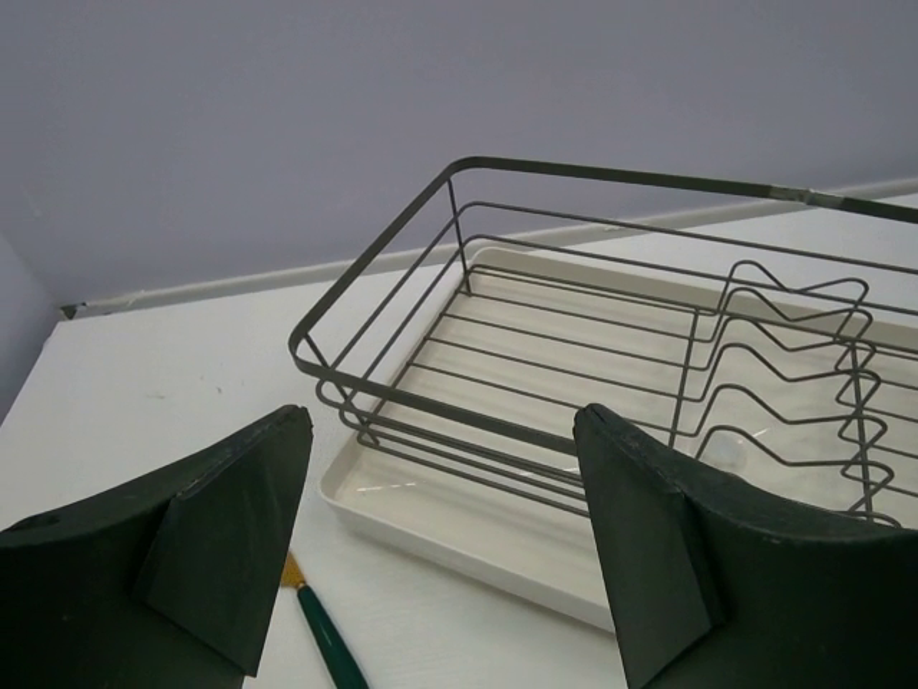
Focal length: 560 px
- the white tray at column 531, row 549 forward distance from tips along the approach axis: 3.8 cm
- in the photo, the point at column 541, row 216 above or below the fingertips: Above
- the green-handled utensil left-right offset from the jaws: Left by 5.7 cm
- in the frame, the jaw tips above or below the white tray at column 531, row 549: Above
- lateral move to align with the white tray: Right by 4.7 cm
